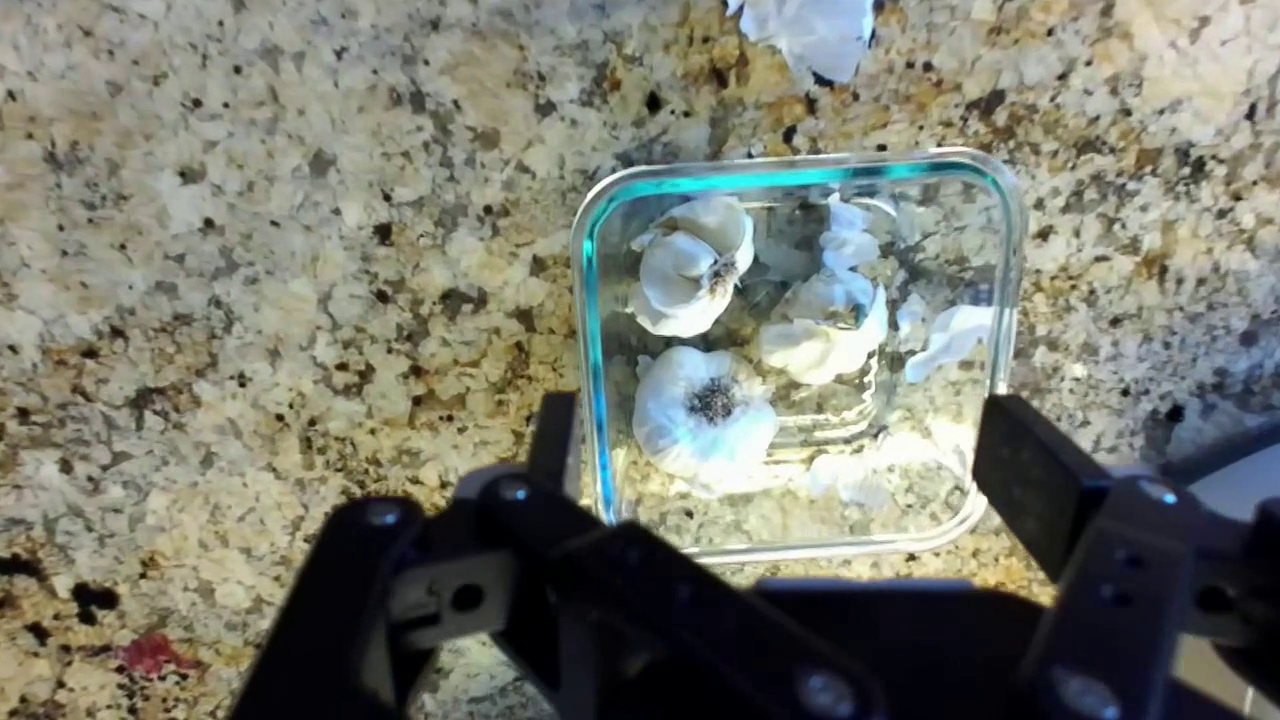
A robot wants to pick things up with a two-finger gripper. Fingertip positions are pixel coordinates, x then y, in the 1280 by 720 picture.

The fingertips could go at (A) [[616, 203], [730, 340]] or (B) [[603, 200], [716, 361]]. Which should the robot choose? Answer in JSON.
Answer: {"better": "A", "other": "blocked"}

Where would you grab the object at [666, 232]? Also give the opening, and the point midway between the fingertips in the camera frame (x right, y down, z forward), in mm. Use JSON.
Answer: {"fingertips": [[622, 219], [738, 306]], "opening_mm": 63, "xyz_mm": [16, -41, 310]}

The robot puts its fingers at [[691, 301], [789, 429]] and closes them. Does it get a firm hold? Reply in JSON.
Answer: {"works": false, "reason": "slips"}

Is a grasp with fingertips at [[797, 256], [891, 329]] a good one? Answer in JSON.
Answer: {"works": true}

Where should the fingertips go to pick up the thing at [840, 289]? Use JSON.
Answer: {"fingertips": [[785, 262], [894, 333]]}

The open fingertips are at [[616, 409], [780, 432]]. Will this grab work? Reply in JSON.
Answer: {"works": true}

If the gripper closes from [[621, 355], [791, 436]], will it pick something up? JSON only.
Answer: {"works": true}

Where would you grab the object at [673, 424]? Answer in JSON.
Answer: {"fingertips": [[622, 433], [781, 390]]}

